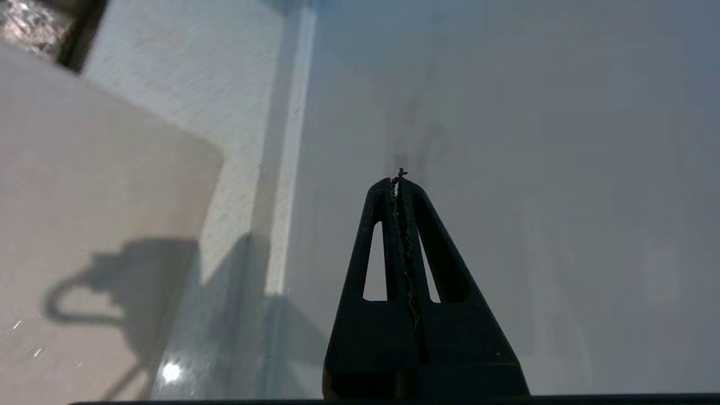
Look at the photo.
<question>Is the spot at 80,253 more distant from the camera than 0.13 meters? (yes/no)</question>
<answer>yes</answer>
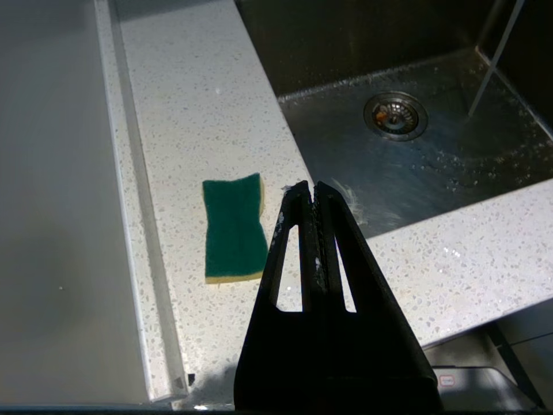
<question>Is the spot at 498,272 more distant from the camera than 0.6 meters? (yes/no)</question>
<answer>no</answer>
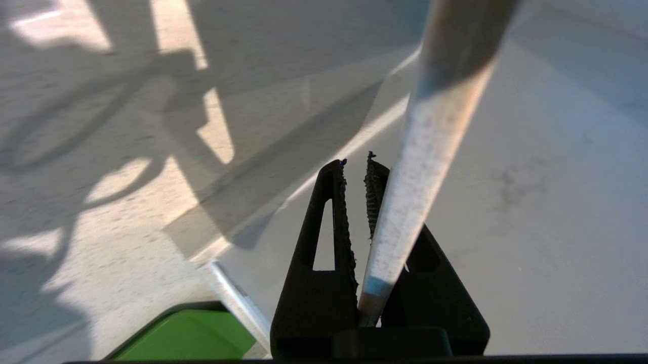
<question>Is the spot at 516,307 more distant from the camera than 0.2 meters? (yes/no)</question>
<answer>yes</answer>
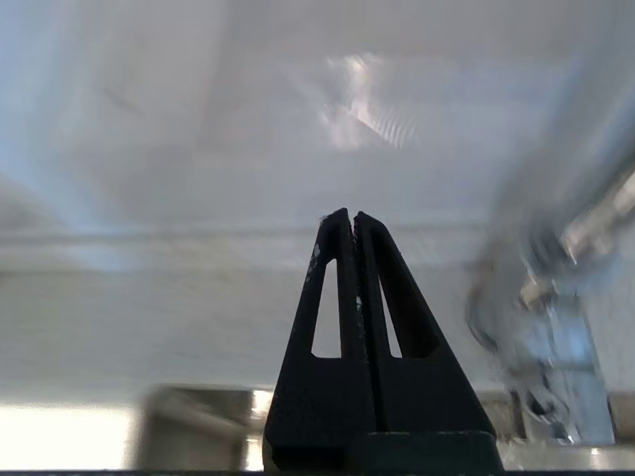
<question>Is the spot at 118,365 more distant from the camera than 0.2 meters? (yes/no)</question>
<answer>yes</answer>
